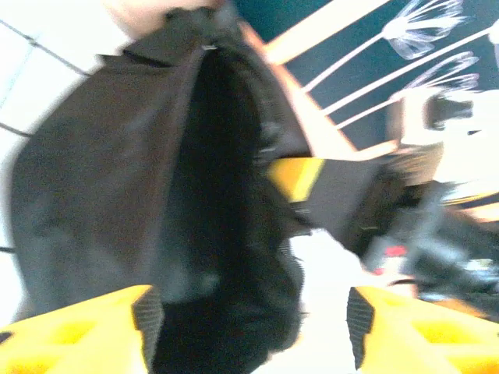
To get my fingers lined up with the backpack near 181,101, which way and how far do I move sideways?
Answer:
left: 4.3 cm
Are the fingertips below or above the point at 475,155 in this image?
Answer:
below
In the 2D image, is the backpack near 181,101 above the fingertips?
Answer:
yes
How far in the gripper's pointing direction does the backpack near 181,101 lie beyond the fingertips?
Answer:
12.1 cm
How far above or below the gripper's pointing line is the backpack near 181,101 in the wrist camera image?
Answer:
up: 3.7 cm
